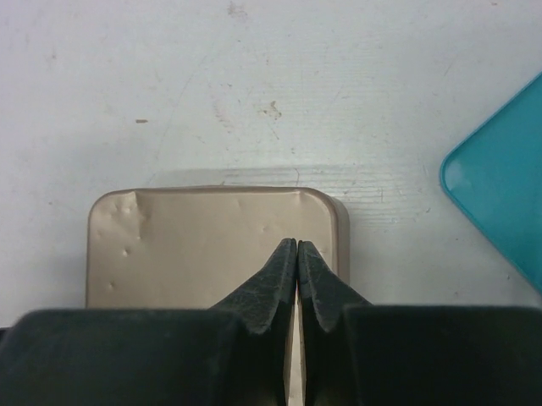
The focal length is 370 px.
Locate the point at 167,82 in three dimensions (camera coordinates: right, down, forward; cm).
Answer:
(-9.3, -10.9, 33.9)

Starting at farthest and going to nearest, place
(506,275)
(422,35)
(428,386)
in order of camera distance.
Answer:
(422,35) → (506,275) → (428,386)

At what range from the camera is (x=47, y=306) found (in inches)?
14.47

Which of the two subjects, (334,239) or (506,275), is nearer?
(334,239)

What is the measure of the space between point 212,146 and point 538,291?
27.4 centimetres

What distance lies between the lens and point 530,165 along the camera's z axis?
9.55 inches

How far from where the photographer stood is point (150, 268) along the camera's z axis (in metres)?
0.260

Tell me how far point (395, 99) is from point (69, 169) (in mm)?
305

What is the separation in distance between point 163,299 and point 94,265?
0.061m

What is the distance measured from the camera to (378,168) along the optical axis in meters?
0.278

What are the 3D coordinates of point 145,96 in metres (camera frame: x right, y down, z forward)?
(-0.114, -0.097, 0.346)

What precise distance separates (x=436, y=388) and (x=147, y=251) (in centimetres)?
25.4

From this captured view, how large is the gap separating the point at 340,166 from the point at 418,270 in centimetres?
9.9

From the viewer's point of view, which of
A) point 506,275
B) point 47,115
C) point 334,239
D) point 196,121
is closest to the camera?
point 334,239

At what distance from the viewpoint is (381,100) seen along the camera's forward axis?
0.280m

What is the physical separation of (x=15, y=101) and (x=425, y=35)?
0.396m

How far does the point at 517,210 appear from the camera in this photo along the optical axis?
24.4 cm

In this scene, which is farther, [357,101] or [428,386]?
[357,101]

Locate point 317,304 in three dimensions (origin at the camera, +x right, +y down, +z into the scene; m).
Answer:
(0.010, 0.022, 0.081)

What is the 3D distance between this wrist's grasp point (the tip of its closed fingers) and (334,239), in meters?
0.079

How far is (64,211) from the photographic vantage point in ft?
1.203

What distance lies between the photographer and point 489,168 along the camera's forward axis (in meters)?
0.251

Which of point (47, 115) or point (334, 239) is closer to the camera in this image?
point (334, 239)

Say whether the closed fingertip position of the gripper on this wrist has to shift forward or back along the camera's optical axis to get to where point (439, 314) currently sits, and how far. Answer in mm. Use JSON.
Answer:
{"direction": "back", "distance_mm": 117}

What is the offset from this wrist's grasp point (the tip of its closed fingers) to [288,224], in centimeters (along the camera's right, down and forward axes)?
(0.1, -0.4, 8.2)

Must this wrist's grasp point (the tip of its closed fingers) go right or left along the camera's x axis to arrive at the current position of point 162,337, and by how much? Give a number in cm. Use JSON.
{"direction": "left", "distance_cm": 2.0}

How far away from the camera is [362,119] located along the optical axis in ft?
0.931
